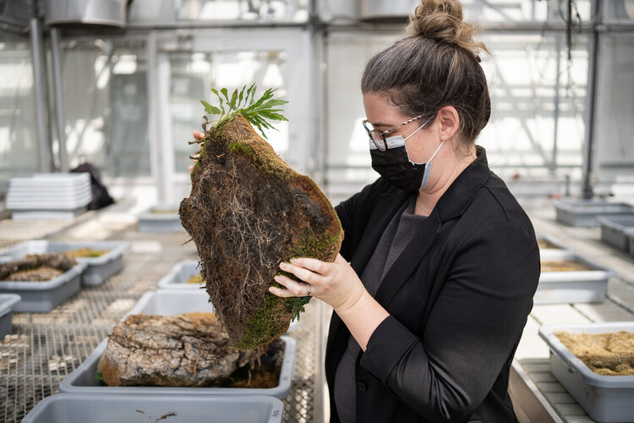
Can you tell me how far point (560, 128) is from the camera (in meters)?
6.64

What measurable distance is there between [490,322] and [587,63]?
6427mm

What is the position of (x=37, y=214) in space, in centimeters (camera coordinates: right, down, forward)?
(-252, 3, 486)

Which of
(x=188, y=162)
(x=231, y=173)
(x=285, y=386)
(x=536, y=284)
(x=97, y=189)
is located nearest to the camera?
(x=536, y=284)

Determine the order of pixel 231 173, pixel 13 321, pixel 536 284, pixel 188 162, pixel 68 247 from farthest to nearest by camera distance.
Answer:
1. pixel 188 162
2. pixel 68 247
3. pixel 13 321
4. pixel 231 173
5. pixel 536 284

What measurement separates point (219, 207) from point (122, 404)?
63cm

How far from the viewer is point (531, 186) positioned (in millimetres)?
6645

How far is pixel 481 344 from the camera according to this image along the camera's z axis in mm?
1102

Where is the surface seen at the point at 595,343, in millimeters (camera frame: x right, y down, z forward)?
(1085, 512, 2100)

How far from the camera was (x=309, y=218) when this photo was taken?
1197mm

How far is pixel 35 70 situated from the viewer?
611 cm

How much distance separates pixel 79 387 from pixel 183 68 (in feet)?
18.4

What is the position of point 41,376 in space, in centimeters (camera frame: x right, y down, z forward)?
(-97, 58, 191)

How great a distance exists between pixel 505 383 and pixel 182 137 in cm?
607

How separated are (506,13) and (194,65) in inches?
148

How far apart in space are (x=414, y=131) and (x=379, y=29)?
549 centimetres

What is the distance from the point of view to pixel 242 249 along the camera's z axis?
132 cm

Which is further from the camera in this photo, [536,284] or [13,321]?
[13,321]

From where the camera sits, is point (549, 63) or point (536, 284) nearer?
point (536, 284)

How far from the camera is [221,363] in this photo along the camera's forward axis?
1.69 meters

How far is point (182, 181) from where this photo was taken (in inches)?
266

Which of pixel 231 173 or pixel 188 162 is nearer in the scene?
pixel 231 173

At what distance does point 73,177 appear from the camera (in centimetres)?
495
